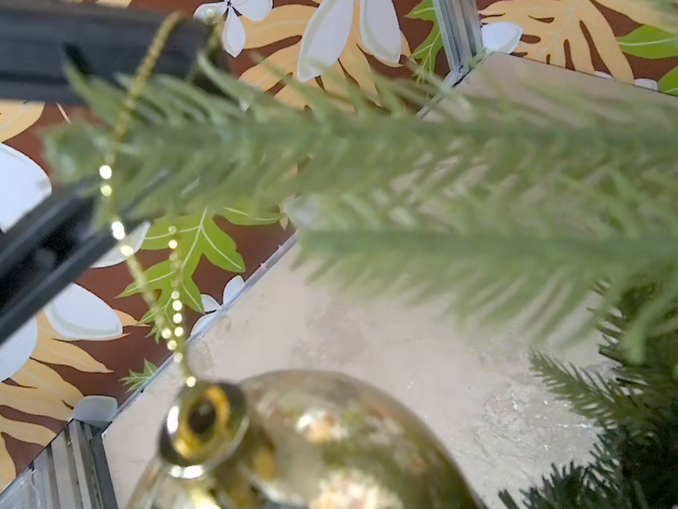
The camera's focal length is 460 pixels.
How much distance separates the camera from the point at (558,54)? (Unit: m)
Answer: The depth is 0.587 meters.
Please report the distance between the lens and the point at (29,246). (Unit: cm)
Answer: Looks like 5.8 centimeters.
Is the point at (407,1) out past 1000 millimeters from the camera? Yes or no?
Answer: no
